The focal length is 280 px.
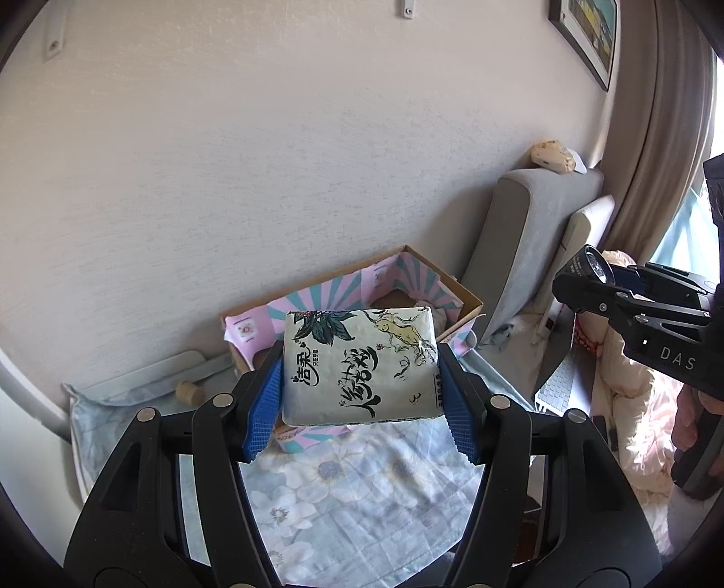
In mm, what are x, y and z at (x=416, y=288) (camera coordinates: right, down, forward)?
(93, -5, 471)

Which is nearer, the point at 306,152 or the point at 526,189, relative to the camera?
the point at 306,152

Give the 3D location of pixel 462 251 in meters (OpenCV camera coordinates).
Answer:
(0.223, -0.089, 0.584)

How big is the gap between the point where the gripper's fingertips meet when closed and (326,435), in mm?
245

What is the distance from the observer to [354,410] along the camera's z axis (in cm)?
10.3

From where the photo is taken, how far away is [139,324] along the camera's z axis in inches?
10.81

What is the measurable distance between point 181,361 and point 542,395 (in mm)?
854

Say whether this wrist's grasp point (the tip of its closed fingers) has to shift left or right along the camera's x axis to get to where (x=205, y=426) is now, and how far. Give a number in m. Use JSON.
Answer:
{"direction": "left", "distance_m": 0.046}

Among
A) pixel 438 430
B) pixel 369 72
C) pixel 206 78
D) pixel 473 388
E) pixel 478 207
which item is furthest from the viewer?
pixel 478 207

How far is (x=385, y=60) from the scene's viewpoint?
24.1 centimetres

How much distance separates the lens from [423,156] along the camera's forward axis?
35.8 cm

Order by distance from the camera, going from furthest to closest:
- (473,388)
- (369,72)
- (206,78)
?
(369,72), (206,78), (473,388)

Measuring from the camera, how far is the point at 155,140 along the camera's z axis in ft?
0.573

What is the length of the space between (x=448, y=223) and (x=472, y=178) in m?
0.098

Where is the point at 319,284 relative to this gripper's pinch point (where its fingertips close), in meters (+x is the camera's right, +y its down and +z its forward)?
(-0.059, -0.045, 0.256)

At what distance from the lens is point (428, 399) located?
0.104m

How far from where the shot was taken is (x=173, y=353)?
33.4cm

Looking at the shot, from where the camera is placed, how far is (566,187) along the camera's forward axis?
558 millimetres

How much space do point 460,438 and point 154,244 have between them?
12.35 inches

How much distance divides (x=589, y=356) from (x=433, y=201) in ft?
2.829

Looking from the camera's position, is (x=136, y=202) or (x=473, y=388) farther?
(x=136, y=202)

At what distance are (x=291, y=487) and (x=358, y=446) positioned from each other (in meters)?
0.106

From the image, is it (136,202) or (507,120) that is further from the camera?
(507,120)

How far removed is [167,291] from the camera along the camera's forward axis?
276mm

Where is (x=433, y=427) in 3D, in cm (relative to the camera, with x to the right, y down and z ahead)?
(10.2, 19.2, 35.1)

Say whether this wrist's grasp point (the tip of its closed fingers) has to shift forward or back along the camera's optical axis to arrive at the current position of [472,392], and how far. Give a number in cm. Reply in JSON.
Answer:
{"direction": "back", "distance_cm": 4.5}

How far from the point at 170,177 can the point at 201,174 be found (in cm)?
3.2
